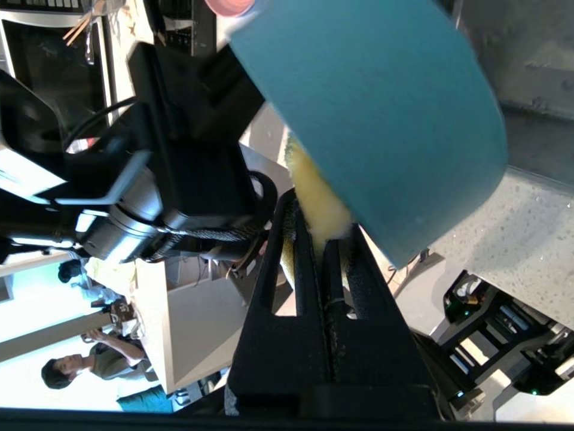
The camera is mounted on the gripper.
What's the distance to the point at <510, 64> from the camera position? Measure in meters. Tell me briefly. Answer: Seen from the camera, the point at <510, 64> lies at a depth of 0.500 meters.
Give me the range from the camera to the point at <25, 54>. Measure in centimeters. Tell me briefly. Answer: In this image, the depth of the point at <25, 54> is roughly 110.5 centimeters.
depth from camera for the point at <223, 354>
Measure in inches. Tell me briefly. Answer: The distance from the camera to the point at <223, 354> is 73.3 inches.
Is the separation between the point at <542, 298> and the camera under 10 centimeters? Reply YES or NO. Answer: NO
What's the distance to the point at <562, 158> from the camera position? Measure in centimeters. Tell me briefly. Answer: In camera coordinates, the point at <562, 158> has a depth of 34.8 centimeters.
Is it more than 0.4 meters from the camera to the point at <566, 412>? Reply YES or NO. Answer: YES
